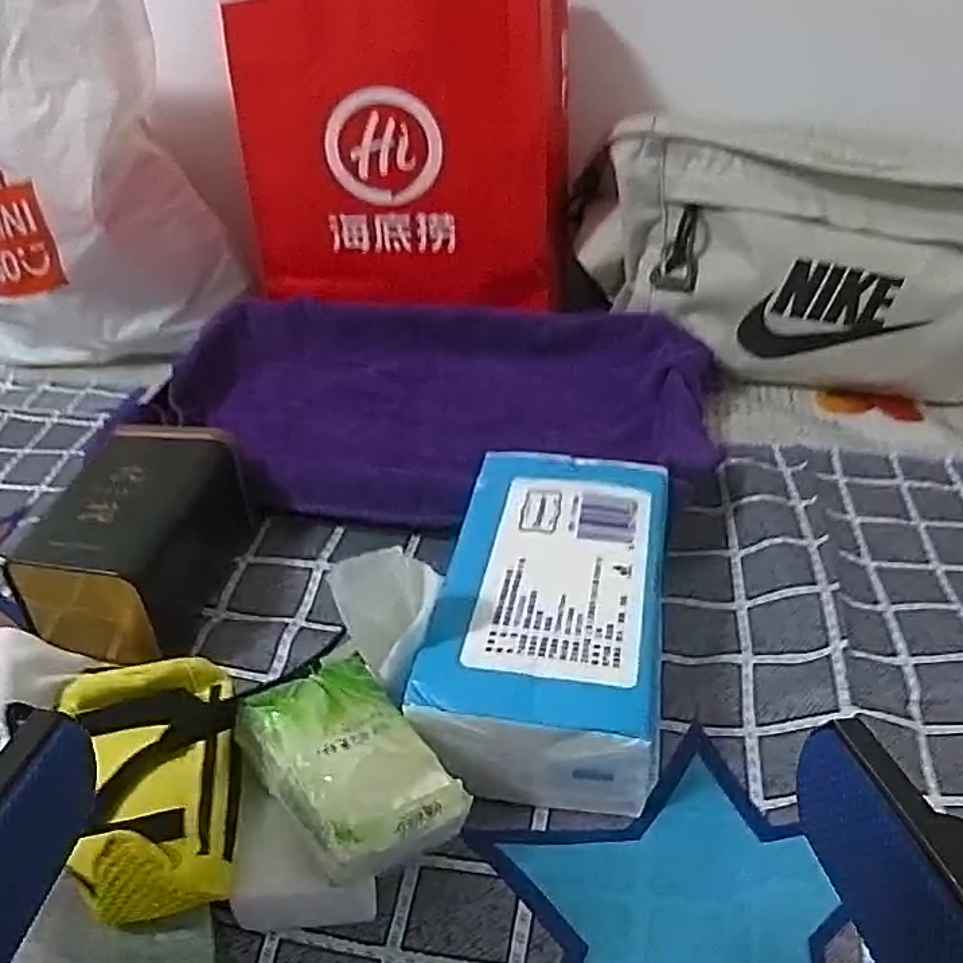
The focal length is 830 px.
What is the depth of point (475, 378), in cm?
56.6
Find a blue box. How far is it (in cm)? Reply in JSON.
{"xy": [531, 693], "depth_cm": 28.0}
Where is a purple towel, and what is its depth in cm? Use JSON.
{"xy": [359, 413], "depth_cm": 54.0}
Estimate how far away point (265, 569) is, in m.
0.422
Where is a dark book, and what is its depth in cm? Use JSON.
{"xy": [120, 565], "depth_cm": 33.6}
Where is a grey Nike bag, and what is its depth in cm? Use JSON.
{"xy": [807, 256], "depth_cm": 50.3}
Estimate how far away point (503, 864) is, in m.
0.280
